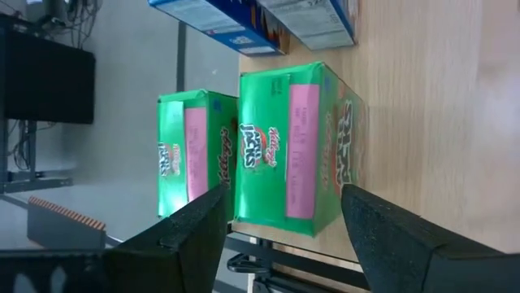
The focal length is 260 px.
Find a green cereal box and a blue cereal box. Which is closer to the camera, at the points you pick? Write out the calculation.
Green cereal box: pixel (302, 112), depth ~ 10.7 cm
Blue cereal box: pixel (318, 20), depth ~ 17.0 cm
Comparison: 10.7 < 17.0
Closer to the camera: green cereal box
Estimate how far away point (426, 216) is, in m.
0.190
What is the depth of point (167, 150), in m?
0.142
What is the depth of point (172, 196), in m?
0.142
